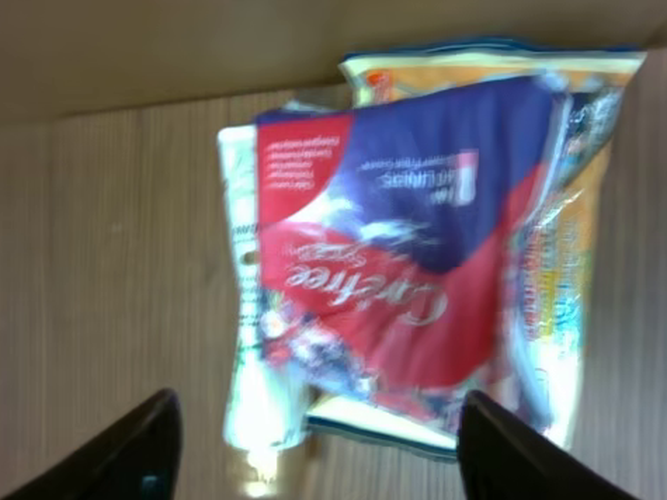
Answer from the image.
Q1. How far does the camera sit from the yellow-orange packet located at x=562, y=278? Answer in a sentence.
A1. I'd estimate 21.5 cm.

Q2. How far does the camera sit from the pouch located at x=413, y=278? Answer in a sentence.
A2. I'd estimate 19.2 cm.

Q3. How far does the camera sit from the point at x=330, y=452? Answer in a sentence.
A3. I'd estimate 28.0 cm.

Q4. How far does the camera sit from the point at x=20, y=260? Answer in a sentence.
A4. I'd estimate 35.9 cm.

Q5. How far does the camera sit from the point at x=500, y=280? Answer in a sentence.
A5. I'd estimate 18.2 cm.

Q6. How far does the camera sit from the point at x=90, y=437? Answer in a sentence.
A6. I'd estimate 33.6 cm.

